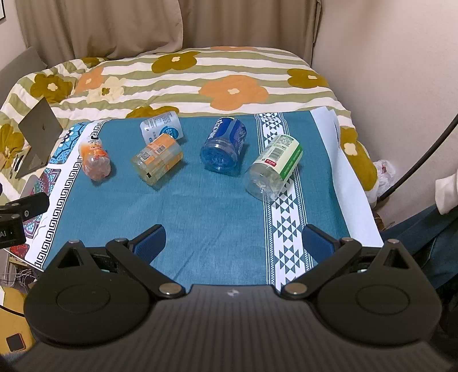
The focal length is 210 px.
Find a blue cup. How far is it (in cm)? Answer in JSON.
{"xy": [225, 144], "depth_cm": 34.4}
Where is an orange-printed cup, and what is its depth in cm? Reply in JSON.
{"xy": [96, 159], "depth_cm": 33.5}
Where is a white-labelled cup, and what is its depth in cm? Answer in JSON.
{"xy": [162, 129], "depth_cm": 38.3}
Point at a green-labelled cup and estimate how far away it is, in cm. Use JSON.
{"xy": [275, 167], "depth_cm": 31.7}
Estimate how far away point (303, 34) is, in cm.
116.9
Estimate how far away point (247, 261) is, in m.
0.29
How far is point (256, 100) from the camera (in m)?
0.83
